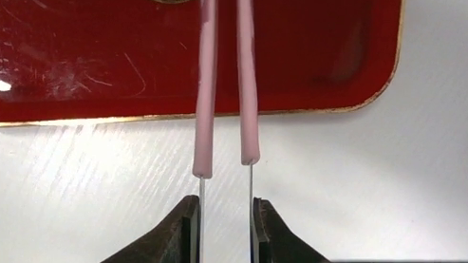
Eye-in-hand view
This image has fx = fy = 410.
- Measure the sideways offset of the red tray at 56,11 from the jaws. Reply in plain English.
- 9.1 centimetres to the left, more or less.
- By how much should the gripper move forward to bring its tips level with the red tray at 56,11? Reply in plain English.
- 11.0 centimetres forward.
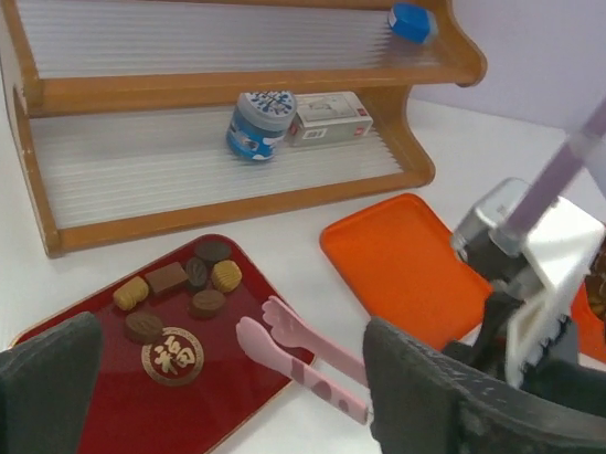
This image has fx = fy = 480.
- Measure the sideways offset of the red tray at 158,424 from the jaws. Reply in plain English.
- 7.0 centimetres to the left, more or less.
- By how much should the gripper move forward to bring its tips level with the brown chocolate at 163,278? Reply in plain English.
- 19.5 centimetres forward.
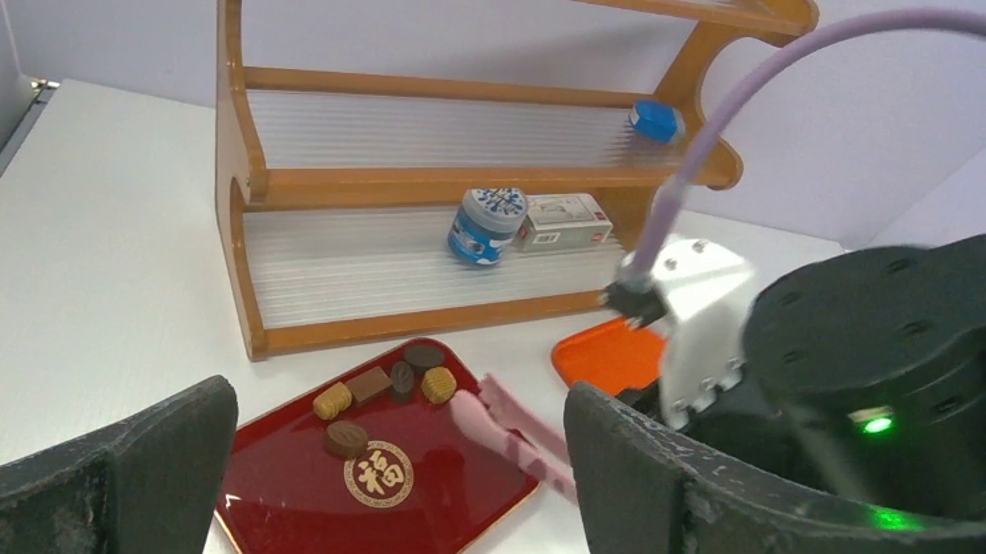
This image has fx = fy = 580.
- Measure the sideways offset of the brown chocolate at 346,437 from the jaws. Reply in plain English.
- 5.4 centimetres to the left, more or less.
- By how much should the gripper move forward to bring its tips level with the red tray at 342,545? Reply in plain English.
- 5.3 centimetres forward.
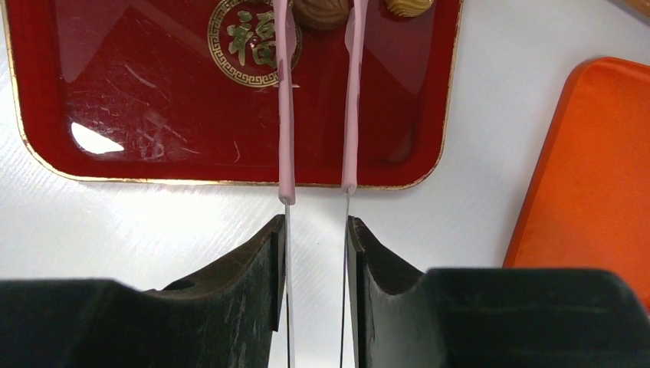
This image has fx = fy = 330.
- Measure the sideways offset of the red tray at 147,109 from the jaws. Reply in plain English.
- 10.5 centimetres to the left, more or less.
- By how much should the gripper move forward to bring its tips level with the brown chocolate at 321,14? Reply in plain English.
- 11.6 centimetres forward.
